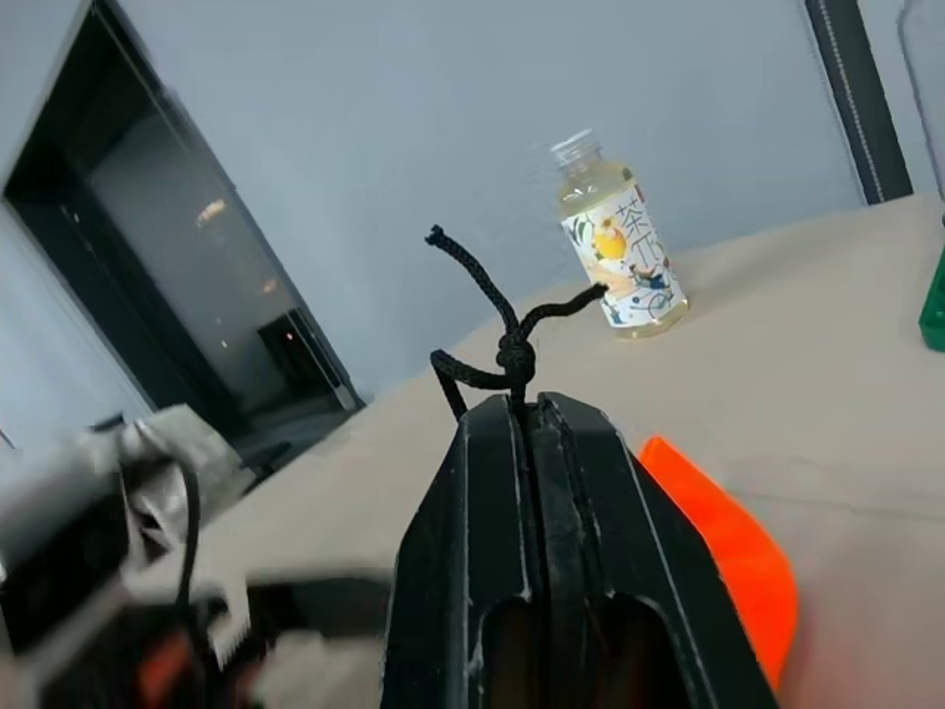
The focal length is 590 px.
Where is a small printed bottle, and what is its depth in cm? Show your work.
Position in the image: (601, 207)
Endpoints: (571, 140), (657, 333)
Apparent span = √((657 - 571)² + (333 - 140)²) = 211 px
Real span ≈ 17.0 cm
Depth = focal length × real span / apparent span = 590 × 17.0 / 211 = 47.5 cm
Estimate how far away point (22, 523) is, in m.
0.157
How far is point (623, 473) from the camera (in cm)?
7.0
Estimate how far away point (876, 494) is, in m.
0.233
